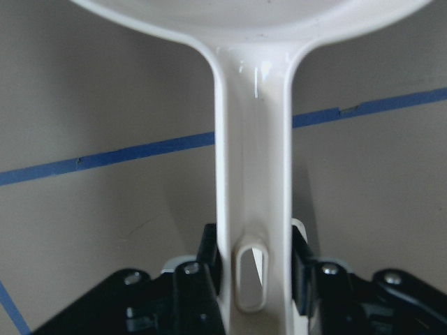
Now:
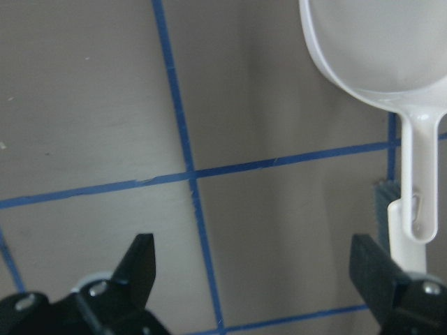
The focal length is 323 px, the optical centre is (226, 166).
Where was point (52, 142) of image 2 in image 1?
out of view
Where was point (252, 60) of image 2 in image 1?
out of view
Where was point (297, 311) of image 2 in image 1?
out of view
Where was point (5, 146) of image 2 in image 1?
out of view
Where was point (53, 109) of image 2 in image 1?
out of view
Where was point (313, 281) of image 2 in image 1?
hidden
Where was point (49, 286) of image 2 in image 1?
out of view
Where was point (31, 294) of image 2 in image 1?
on the gripper
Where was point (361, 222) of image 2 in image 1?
hidden
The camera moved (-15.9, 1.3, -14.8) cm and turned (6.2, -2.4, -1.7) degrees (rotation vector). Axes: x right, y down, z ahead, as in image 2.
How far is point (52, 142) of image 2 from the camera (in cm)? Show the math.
Match in image 1: out of view, so can't triangulate
Estimated depth ≈ 33.6 cm
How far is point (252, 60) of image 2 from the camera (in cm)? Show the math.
Match in image 1: out of view, so can't triangulate
Estimated depth ≈ 32.8 cm
